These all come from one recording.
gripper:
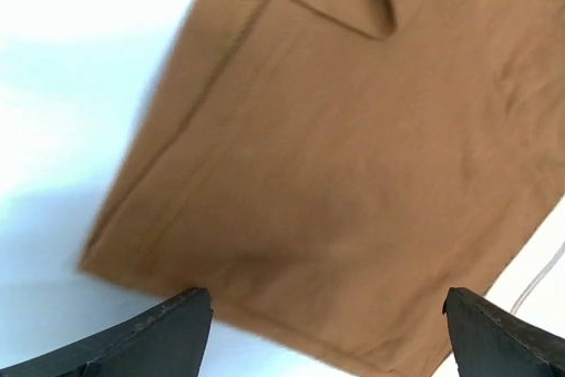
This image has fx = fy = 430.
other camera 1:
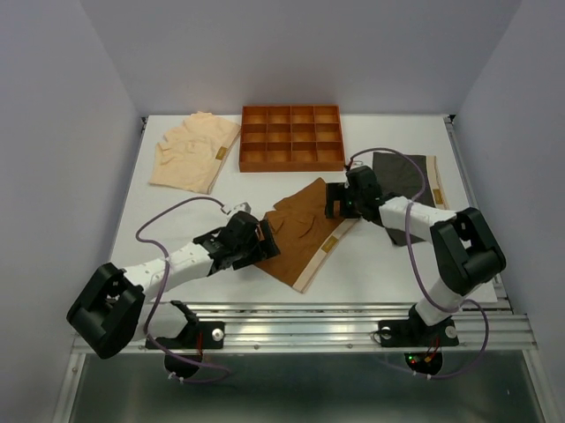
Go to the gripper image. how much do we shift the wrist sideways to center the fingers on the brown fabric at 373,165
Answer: 17 mm right
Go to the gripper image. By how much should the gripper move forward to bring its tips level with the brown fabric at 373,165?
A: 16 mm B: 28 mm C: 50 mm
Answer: C
